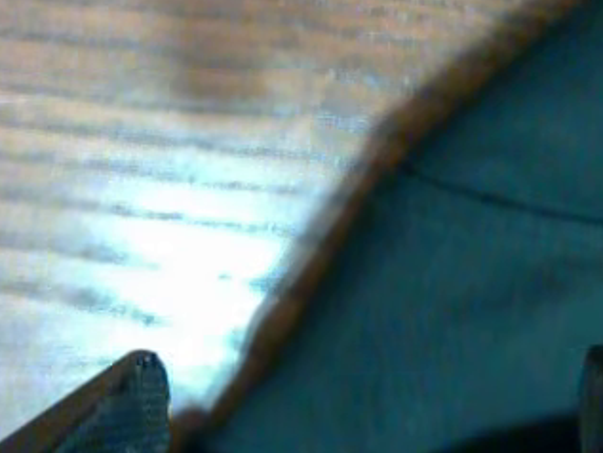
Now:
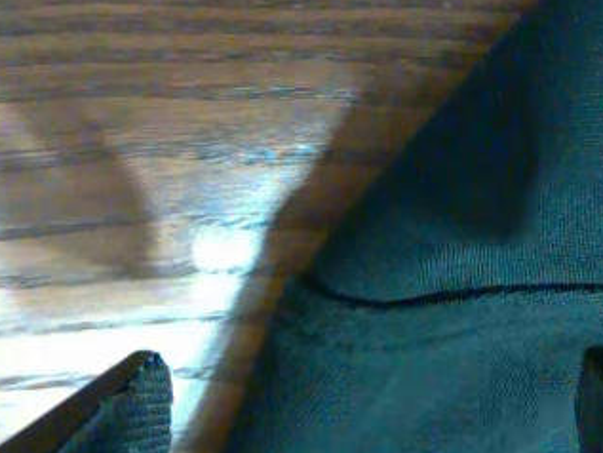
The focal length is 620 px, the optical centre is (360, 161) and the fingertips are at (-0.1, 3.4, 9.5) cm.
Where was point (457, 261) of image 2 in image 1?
[503, 175]
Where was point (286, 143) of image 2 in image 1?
[396, 77]
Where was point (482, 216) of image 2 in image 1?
[525, 148]
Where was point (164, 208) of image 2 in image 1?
[307, 108]
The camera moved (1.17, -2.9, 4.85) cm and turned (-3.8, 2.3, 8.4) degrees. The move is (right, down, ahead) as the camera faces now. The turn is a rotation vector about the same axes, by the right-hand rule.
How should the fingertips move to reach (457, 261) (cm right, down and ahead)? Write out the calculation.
Same point in image 1: (503, 175)
Lens distortion: small
Without the rotation = (503, 175) rotated by (3.8, -2.3, -8.4) degrees = (475, 115)
Shift in y = 115 - 261 = -146 px
Pixels from centre = 115 - 161 = -46 px
Depth = (focal length × move down - pixels from centre × move ahead) / shift = (620 × (-2.9) - (-46) × 4.85) / (-146) = (-1798 - (-223.1)) / (-146) = -1574.9 / (-146) = 10.8 cm
Right of the camera = (x - centre x) × depth / focal length = (457 - 360) × 10.8 / 620 = 1.7 cm
Down from the camera = (y - centre y) × depth / focal length = (261 - 161) × 10.8 / 620 = 1.7 cm
From the fingertips = (right, down, depth) - fingertips = (1.7, 1.7, 10.8) - (-0.1, 3.4, 9.5) = (1.8, -1.7, 1.3) cm
If I closed now, would that point be between the fingertips? no
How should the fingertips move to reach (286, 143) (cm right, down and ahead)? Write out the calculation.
Same point in image 1: (396, 77)
Lens distortion: small
Without the rotation = (396, 77) rotated by (3.8, -2.3, -8.4) degrees = (356, 32)
Shift in y = 32 - 143 = -111 px
Pixels from centre = 32 - 161 = -129 px
Depth = (focal length × move down - pixels from centre × move ahead) / shift = (620 × (-2.9) - (-129) × 4.85) / (-111) = (-1798 - (-625.65)) / (-111) = -1172.35 / (-111) = 10.6 cm
Right of the camera = (x - centre x) × depth / focal length = (286 - 360) × 10.6 / 620 = -1.3 cm
Down from the camera = (y - centre y) × depth / focal length = (143 - 161) × 10.6 / 620 = -0.3 cm
From the fingertips = (right, down, depth) - fingertips = (-1.3, -0.3, 10.6) - (-0.1, 3.4, 9.5) = (-1.2, -3.7, 1.1) cm
If I closed now, would that point be between the fingertips? no
